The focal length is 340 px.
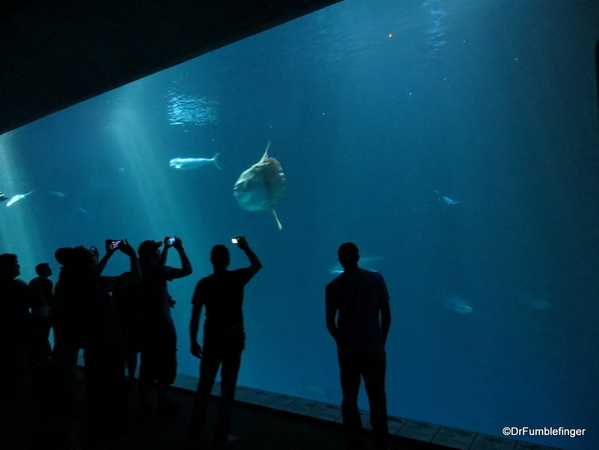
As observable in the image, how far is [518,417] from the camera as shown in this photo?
93.6ft

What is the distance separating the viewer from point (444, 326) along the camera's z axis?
4938 centimetres

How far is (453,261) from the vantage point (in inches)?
2304

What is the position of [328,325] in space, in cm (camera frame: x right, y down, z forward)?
(28, 95, 323)

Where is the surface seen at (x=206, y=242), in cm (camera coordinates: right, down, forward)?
(-1872, 350, 6838)

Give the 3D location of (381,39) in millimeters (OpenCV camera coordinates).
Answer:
(5575, -12534, 23078)

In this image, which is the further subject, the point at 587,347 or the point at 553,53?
the point at 587,347

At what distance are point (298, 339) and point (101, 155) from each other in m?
30.2

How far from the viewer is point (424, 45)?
25547 millimetres

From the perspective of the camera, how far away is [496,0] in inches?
680

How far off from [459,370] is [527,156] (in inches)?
1002

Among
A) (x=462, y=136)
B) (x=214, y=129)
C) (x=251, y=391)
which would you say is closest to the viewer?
(x=251, y=391)

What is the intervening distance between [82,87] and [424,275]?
60.0 m

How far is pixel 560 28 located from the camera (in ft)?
58.7

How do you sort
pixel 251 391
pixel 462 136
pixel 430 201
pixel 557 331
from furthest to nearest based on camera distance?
pixel 430 201
pixel 462 136
pixel 557 331
pixel 251 391

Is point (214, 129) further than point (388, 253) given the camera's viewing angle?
No

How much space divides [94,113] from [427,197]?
59.3 meters

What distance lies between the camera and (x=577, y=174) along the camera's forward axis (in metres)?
34.3

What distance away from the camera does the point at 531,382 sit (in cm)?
3622

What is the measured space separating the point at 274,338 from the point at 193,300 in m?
39.1

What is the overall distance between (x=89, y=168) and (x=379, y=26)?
35901 millimetres

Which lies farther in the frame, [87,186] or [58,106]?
[87,186]

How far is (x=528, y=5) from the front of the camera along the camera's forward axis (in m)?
16.8
